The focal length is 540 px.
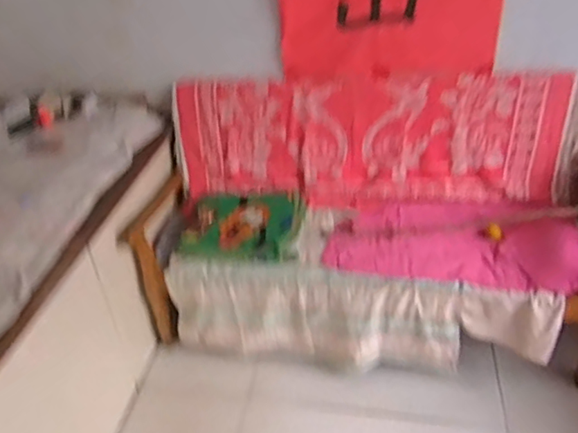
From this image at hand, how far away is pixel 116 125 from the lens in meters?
1.948

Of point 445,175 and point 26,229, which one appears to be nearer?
point 26,229

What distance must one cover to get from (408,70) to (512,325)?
856mm

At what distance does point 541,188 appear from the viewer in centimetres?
181.8

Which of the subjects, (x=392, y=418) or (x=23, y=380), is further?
(x=392, y=418)

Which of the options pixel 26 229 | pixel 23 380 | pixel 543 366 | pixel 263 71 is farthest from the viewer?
pixel 263 71

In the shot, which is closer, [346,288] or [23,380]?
[23,380]

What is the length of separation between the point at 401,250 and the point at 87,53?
4.369 feet

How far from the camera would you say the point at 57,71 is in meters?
2.021

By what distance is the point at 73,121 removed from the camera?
1.976 metres

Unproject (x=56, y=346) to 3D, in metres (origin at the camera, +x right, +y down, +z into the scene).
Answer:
(-0.615, 0.345, 1.392)

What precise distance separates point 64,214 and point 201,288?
19.75 inches

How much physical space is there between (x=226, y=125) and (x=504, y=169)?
95.3cm

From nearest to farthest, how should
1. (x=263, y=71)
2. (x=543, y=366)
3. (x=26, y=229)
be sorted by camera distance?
(x=26, y=229) < (x=543, y=366) < (x=263, y=71)

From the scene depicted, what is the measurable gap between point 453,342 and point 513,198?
525mm

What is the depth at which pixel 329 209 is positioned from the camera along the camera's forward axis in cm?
192.3

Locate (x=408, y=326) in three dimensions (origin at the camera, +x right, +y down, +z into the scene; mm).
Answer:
(363, 337, 1699)

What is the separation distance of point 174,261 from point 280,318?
0.397m

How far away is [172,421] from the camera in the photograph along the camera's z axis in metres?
1.632

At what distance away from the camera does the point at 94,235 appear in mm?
1535

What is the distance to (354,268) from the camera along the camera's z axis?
1695 mm

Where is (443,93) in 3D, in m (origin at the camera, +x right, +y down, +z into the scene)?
(0.496, -0.398, 1.808)

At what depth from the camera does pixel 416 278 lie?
1632mm
